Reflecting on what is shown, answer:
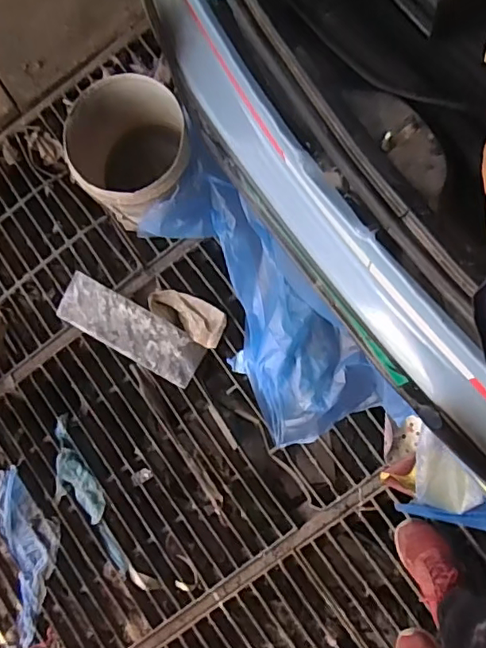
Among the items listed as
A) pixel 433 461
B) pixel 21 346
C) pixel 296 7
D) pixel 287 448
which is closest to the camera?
pixel 296 7

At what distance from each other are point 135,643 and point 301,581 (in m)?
0.42

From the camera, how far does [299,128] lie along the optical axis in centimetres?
64.5

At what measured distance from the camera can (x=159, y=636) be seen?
4.106 feet

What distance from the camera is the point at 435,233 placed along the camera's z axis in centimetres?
56.5

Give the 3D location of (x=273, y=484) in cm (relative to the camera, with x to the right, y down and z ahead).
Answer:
(8.3, 43.2, 144.0)

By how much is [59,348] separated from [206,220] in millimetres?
503

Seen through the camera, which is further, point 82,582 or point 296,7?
point 82,582

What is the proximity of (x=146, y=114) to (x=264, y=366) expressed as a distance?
2.103 ft

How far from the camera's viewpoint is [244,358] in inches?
49.55

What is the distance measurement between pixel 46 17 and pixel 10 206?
1.728 ft

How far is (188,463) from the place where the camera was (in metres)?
1.31

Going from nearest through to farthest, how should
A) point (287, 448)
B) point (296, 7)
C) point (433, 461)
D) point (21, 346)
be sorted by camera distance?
point (296, 7) < point (433, 461) < point (287, 448) < point (21, 346)

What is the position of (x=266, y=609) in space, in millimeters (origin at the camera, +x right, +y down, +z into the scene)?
(54, 656, 1214)

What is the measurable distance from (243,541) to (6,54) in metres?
1.45

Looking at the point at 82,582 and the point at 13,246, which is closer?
the point at 82,582

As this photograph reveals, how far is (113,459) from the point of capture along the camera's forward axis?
1.34 m

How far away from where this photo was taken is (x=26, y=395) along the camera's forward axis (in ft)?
4.62

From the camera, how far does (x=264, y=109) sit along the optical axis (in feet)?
2.24

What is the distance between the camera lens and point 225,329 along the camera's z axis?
4.287ft

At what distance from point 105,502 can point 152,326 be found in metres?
0.45

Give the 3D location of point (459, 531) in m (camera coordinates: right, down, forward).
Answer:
(0.472, 0.452, 1.148)

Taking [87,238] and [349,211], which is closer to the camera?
[349,211]
